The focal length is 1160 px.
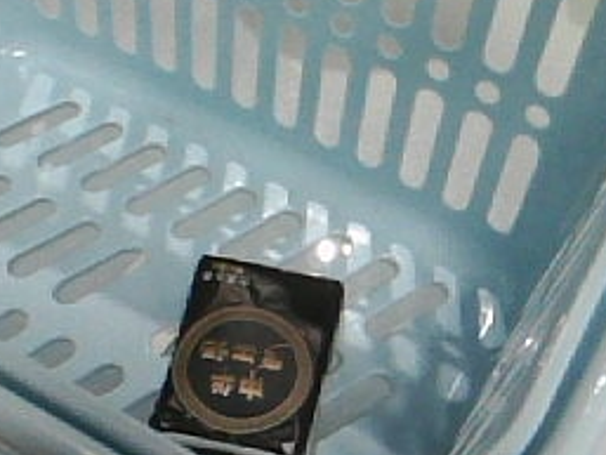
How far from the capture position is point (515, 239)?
1.441ft

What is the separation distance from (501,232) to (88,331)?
16.1 cm

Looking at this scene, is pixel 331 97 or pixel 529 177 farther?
pixel 331 97

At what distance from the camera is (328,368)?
406 mm

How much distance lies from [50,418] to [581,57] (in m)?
0.209

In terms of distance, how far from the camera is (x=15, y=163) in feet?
1.558

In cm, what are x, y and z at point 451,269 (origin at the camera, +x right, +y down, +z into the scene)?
(5.9, 1.7, 45.9)

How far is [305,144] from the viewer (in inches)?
18.42

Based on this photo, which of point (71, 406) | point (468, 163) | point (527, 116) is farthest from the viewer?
point (468, 163)

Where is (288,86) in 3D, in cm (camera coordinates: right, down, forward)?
(-0.5, -5.5, 44.9)

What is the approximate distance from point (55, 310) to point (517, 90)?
0.189 meters

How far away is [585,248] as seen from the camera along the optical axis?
0.270m

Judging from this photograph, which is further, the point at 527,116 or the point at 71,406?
the point at 527,116

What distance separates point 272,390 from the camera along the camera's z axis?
39.6 cm

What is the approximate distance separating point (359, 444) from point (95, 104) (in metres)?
0.186

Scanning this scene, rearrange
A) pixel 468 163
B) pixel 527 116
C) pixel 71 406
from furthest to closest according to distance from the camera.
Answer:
1. pixel 468 163
2. pixel 527 116
3. pixel 71 406

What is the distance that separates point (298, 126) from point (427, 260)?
7.4cm

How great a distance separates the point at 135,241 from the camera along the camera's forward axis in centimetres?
45.8

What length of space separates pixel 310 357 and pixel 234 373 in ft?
0.090

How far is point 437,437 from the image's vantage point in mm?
420

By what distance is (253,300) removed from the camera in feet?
1.371

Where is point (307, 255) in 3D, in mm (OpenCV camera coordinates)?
(2, 11, 460)
